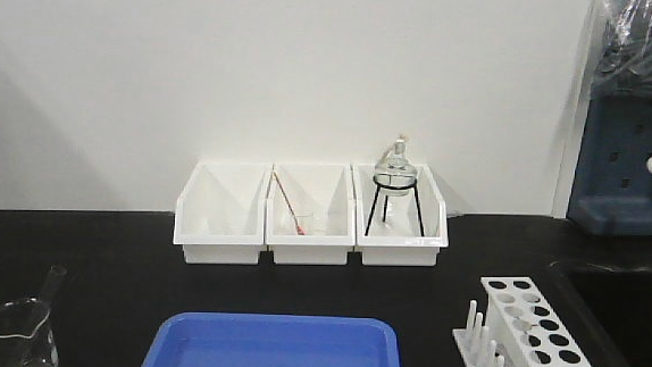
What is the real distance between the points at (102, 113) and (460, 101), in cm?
70.5
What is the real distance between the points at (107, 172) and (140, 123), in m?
0.14
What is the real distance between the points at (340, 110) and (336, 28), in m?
0.15
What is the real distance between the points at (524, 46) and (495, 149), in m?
0.20
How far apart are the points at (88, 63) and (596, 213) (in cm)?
103.0
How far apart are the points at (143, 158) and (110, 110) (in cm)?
11.2
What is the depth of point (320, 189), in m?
1.15
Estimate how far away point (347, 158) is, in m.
1.14
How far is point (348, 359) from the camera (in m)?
0.77
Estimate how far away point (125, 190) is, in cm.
117.4
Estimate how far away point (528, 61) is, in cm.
105.7
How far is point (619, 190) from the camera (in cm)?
111.9
